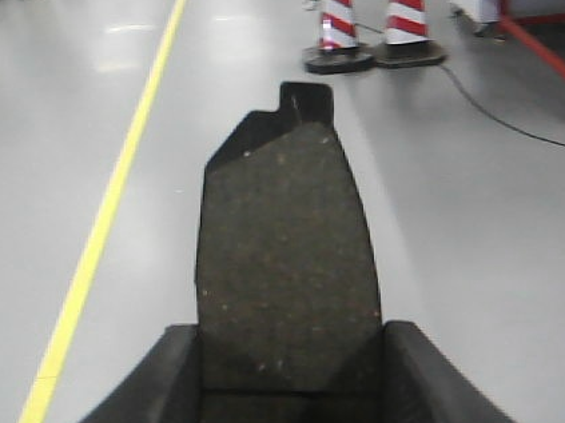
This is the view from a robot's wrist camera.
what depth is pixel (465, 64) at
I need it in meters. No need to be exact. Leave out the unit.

3.4

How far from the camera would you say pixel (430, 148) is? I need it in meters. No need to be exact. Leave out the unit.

2.6

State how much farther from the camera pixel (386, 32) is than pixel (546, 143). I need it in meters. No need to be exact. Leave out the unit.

0.9

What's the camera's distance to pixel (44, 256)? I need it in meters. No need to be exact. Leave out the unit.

2.1

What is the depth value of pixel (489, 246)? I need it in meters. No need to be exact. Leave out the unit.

2.0

